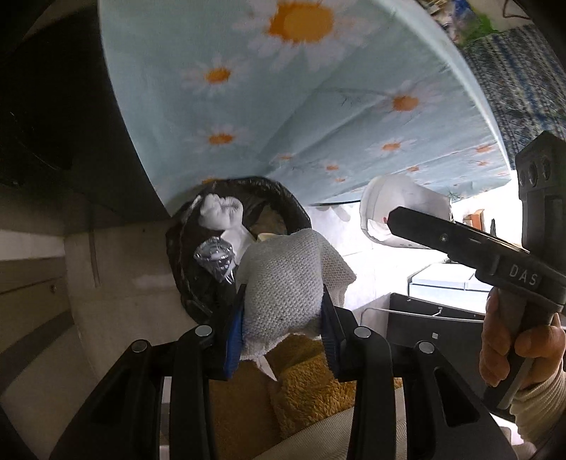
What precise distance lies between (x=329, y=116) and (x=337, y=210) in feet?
3.338

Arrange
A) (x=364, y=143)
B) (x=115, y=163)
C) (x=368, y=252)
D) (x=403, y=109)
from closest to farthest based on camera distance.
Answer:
(x=403, y=109) < (x=115, y=163) < (x=364, y=143) < (x=368, y=252)

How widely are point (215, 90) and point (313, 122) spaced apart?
89 millimetres

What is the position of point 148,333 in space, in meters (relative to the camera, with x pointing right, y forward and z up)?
(-0.531, 0.677, -0.382)

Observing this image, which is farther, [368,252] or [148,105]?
[368,252]

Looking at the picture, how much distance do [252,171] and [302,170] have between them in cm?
7.3

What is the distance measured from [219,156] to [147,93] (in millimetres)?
138

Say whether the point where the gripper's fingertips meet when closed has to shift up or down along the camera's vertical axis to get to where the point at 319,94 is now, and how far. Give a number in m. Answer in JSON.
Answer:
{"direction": "up", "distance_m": 0.127}

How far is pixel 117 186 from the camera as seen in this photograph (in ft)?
0.780

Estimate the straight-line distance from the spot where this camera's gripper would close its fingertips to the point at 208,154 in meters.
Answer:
0.157

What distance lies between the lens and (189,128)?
0.137m

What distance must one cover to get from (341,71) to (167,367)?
0.526 ft

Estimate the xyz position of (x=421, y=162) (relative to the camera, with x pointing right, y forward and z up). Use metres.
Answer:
(0.209, 0.272, 0.112)

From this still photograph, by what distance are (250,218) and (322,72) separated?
1.202 ft

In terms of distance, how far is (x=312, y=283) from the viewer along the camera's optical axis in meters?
0.105

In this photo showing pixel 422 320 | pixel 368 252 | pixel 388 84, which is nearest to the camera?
pixel 388 84

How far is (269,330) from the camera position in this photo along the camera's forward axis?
3.63 inches

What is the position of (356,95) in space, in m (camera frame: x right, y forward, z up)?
(0.048, 0.118, 0.094)

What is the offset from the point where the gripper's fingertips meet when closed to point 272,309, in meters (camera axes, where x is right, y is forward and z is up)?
(-0.005, -0.035, 0.002)

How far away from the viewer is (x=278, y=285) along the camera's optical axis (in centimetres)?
10.1

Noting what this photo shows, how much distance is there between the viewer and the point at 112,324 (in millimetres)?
610

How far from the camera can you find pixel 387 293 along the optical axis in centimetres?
130.8

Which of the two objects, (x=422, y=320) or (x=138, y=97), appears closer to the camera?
(x=138, y=97)

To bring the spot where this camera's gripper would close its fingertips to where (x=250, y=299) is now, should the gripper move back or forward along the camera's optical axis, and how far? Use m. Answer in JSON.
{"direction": "back", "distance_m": 0.031}

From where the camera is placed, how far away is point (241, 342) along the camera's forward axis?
0.089 m

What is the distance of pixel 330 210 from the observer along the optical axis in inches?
43.82

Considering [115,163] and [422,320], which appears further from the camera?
[422,320]
